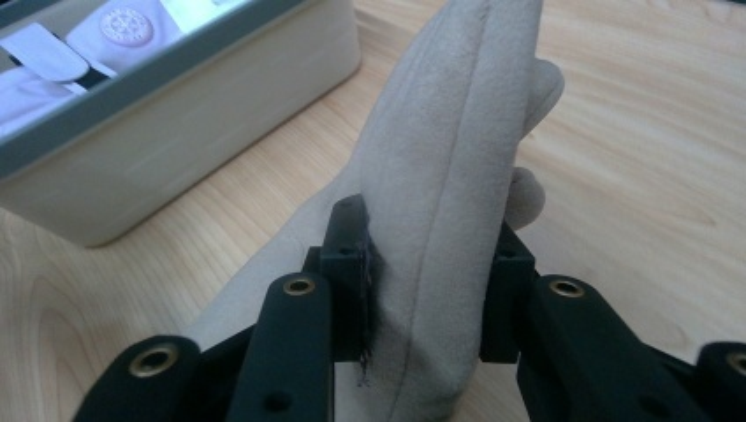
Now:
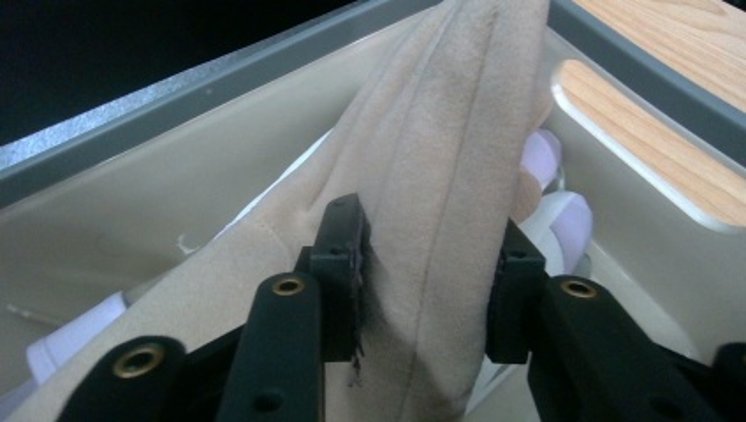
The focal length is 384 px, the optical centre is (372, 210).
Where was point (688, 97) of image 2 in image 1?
out of view
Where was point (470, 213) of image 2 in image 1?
moved
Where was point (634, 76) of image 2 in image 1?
out of view
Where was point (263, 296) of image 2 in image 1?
on the gripper
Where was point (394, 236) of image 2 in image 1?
moved
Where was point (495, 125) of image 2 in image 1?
moved
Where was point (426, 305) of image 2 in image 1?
moved
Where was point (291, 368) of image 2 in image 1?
on the gripper
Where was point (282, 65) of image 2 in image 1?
out of view
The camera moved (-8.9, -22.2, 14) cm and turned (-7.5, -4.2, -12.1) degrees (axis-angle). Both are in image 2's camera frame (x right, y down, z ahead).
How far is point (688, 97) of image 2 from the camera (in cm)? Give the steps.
Same point in image 1: out of view, so can't triangulate
Depth by eye ≈ 10.8 cm
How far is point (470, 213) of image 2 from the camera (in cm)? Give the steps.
Same point in image 1: it moved, so can't triangulate
Depth by eye ≈ 7.6 cm
